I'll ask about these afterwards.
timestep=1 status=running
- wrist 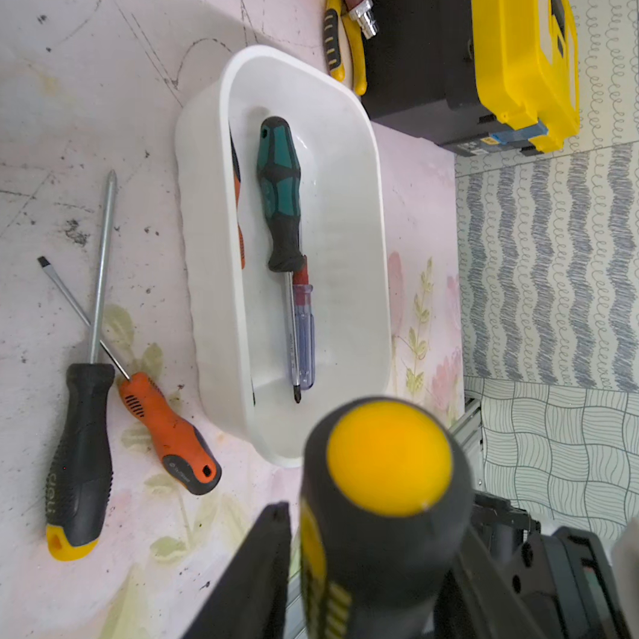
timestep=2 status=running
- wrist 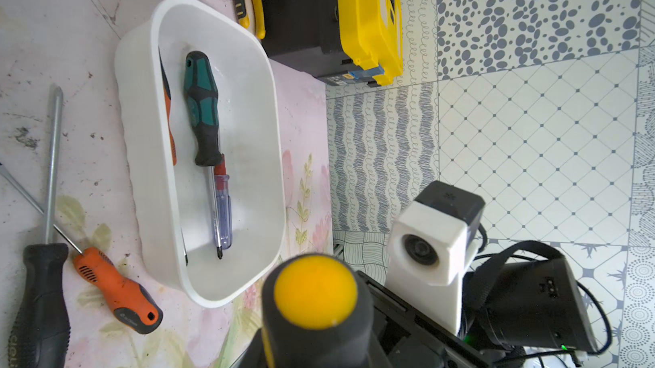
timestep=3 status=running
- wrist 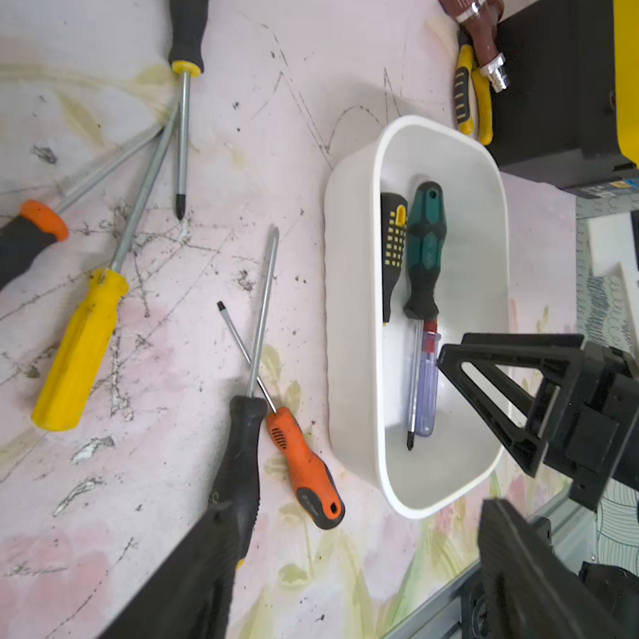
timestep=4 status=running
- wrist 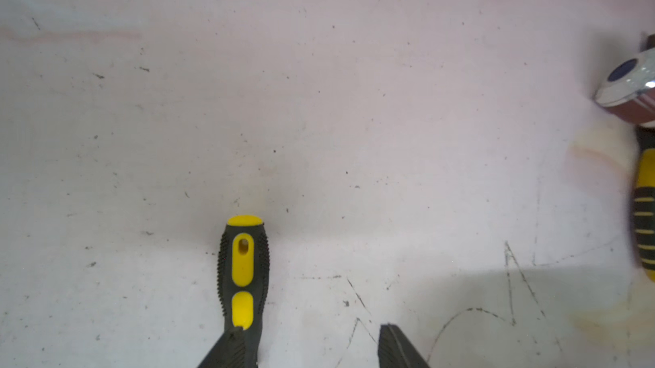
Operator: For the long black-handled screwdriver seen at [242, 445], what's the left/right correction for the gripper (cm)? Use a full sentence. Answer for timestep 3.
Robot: I need to move sideways to line up with the long black-handled screwdriver seen at [242, 445], and the move is 6.6 centimetres to the left.
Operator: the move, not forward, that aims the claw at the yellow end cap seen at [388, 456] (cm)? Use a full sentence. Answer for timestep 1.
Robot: Lining the jaws up with the yellow end cap seen at [388, 456] requires a translation of 0.4 centimetres to the right and 4.1 centimetres up.
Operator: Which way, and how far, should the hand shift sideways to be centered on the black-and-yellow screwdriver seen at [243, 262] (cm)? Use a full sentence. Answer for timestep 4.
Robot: The TCP must translate sideways to align with the black-and-yellow screwdriver seen at [243, 262], by 3.1 centimetres to the left.
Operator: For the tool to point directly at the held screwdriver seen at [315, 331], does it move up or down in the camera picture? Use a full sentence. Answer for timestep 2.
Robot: For the fingers to point right at the held screwdriver seen at [315, 331], the wrist-cam view says move up.
